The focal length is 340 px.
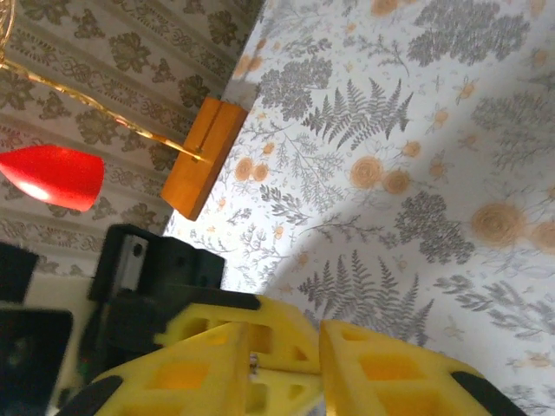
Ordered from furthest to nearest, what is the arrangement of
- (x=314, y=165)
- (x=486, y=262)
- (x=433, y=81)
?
1. (x=314, y=165)
2. (x=433, y=81)
3. (x=486, y=262)

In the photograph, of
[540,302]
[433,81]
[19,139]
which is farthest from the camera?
[19,139]

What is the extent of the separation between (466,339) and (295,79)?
1.360ft

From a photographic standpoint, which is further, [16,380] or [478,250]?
[478,250]

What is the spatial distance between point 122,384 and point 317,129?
438 mm

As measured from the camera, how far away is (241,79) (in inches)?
24.42

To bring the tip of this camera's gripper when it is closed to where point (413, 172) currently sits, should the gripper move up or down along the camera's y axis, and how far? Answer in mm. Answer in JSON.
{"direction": "up", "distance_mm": 74}

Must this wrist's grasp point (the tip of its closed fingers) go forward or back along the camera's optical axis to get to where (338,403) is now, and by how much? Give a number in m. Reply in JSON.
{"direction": "back", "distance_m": 0.024}

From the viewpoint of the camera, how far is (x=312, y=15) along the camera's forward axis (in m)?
0.539

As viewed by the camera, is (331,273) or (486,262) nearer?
(486,262)

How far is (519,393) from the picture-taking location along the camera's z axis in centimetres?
26.2

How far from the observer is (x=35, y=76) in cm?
42.3

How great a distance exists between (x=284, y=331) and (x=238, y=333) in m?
0.044

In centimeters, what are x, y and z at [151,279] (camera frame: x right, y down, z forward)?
(-6.0, 3.4, 15.8)

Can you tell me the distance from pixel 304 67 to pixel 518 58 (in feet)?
0.926

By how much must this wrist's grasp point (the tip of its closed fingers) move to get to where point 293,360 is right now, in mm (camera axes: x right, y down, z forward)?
(4, 18, 25)

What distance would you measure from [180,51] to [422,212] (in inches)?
21.40

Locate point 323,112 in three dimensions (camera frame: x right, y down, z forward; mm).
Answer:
(60, -133, 470)

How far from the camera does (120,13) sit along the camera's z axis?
55.9 cm

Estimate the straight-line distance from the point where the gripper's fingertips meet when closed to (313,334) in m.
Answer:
0.035

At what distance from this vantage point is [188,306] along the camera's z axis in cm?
12.7

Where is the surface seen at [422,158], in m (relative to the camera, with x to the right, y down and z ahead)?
(0.153, -0.053, 0.361)

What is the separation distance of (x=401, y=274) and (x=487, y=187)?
0.378 ft

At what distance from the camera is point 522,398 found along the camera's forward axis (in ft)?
0.851

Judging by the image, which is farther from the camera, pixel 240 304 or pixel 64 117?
pixel 64 117

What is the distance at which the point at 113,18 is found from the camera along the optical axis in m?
0.556

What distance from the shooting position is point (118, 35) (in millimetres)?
568
